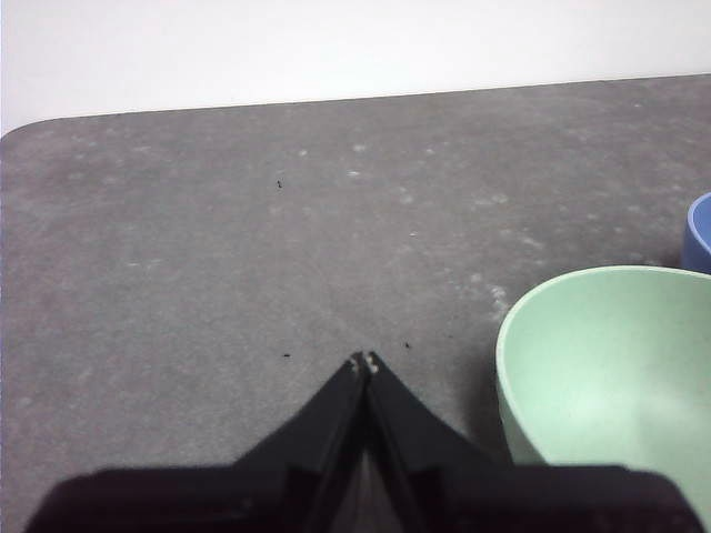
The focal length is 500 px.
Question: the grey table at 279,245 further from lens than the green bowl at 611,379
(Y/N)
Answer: Y

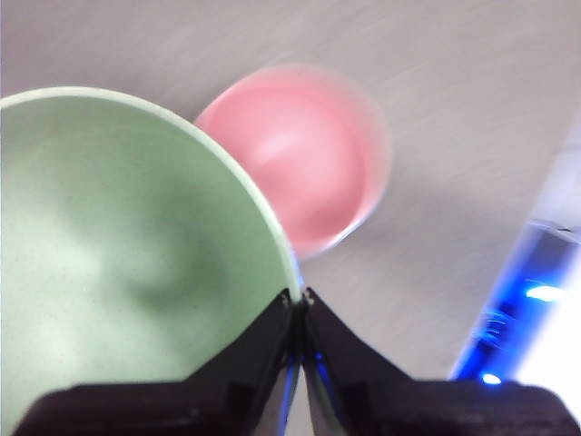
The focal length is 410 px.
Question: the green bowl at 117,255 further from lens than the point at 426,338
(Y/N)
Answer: N

